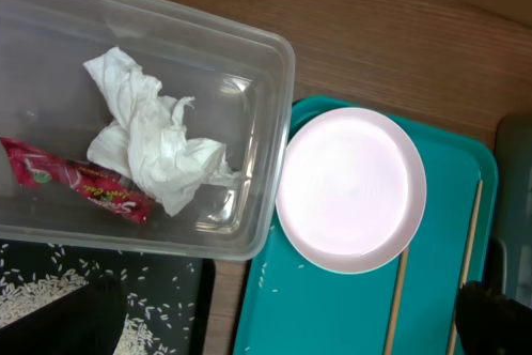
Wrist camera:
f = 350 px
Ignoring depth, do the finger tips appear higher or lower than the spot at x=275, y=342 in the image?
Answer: In the image, the finger tips appear higher than the spot at x=275, y=342.
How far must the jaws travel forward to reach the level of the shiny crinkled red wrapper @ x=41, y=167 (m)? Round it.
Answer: About 0.20 m along the axis.
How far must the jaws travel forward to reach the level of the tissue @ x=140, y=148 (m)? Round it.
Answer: About 0.21 m along the axis.
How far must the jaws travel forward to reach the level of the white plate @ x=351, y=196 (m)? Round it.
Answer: About 0.28 m along the axis.
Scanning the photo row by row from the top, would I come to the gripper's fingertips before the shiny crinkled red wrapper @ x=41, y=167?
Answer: Nope.
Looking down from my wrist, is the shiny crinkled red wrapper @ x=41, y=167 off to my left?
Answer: yep
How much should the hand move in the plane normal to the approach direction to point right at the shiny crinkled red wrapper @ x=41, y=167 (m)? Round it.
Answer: It's 0.22 m to the left and 0.06 m down.
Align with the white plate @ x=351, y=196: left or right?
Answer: The answer is right.
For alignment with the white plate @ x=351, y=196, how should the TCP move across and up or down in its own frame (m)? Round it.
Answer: Aligning the claw with the white plate @ x=351, y=196 in the gripper frame takes 0.07 m to the right and 0.13 m down.
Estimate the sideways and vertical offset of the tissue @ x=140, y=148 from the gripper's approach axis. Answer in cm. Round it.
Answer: To line the gripper up with the tissue @ x=140, y=148 in its own frame, it should move 13 cm to the left and 4 cm down.
